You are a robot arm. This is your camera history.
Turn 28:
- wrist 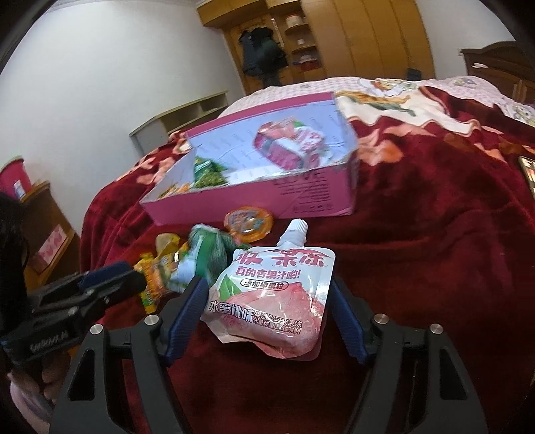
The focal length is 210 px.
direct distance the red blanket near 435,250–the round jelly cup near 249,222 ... 15.5 centimetres
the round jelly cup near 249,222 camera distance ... 18.5 centimetres
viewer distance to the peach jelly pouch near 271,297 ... 10.0 centimetres
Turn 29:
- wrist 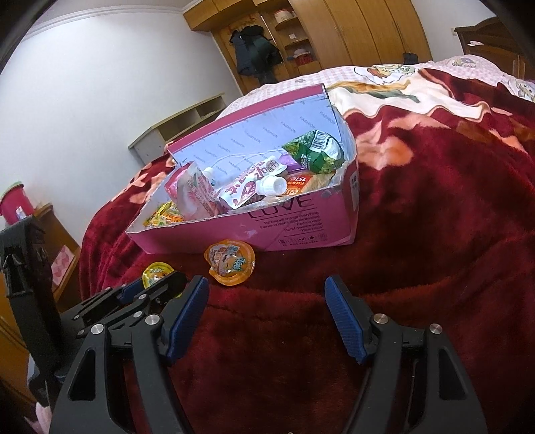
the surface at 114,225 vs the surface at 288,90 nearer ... the surface at 114,225
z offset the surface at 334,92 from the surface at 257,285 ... 32.6 centimetres
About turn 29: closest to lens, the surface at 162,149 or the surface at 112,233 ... the surface at 112,233
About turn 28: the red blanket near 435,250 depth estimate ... 10.7 centimetres
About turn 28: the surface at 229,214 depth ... 20.0 centimetres
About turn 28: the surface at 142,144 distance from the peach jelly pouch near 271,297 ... 181.2 centimetres
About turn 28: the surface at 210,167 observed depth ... 29.0 centimetres
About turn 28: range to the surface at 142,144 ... 139.8 centimetres
